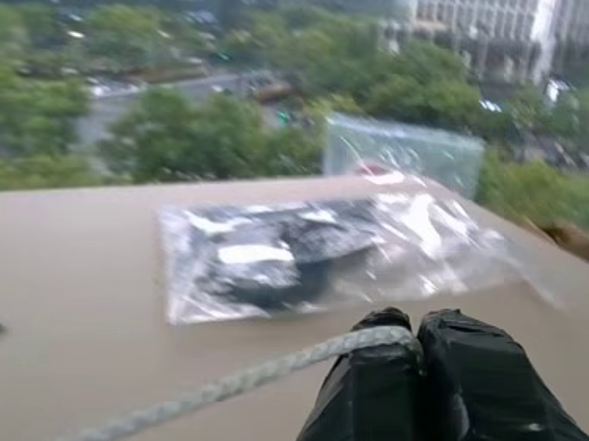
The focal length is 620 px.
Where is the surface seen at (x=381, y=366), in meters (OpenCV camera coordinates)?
(0.011, 0.018, 0.076)

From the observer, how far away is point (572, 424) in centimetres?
6.5

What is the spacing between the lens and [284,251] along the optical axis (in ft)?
1.320

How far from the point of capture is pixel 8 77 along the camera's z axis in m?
1.019

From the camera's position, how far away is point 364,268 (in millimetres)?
409

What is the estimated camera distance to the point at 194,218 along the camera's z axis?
47.4 centimetres

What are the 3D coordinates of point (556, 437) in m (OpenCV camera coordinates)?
(0.027, 0.022, 0.061)

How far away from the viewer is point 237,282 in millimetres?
365

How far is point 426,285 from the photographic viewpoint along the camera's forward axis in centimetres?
40.5

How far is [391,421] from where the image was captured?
6.5 centimetres

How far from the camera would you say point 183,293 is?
0.365 meters
